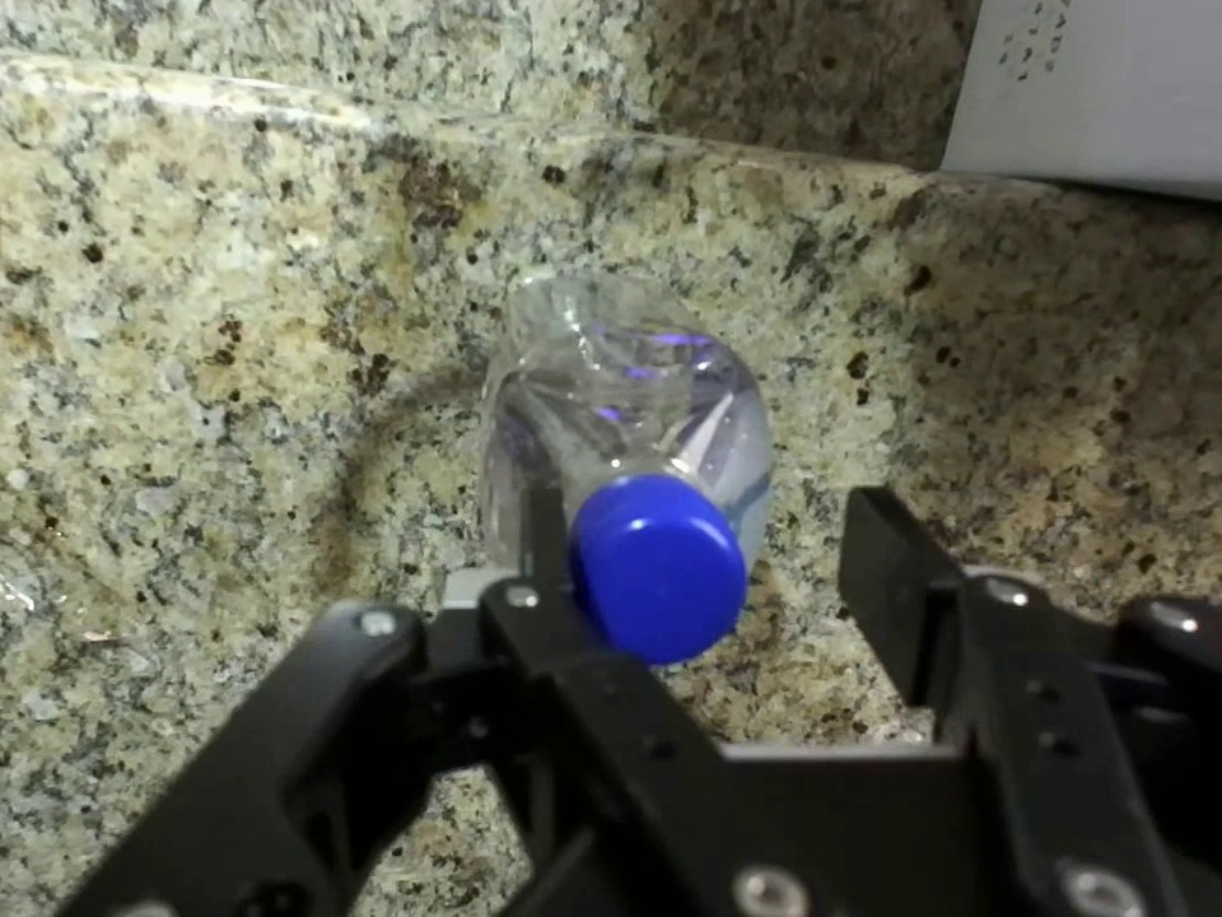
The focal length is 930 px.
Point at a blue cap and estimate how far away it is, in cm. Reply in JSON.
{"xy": [661, 572], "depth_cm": 15.0}
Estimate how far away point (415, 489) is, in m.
0.330
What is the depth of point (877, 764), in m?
0.096
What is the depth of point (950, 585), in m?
0.132
